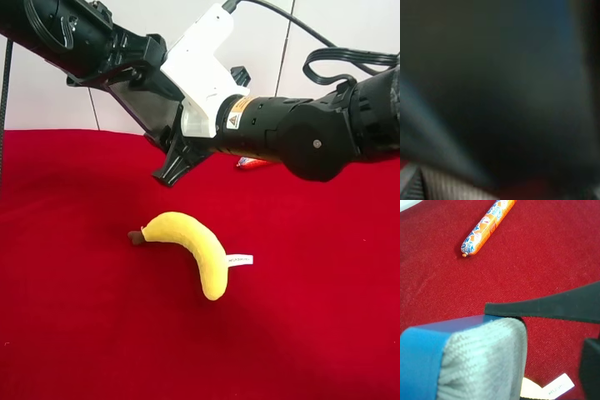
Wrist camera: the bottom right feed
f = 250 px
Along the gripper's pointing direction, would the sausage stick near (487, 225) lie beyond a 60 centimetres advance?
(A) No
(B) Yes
A
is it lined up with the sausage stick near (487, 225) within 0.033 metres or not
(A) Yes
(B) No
A
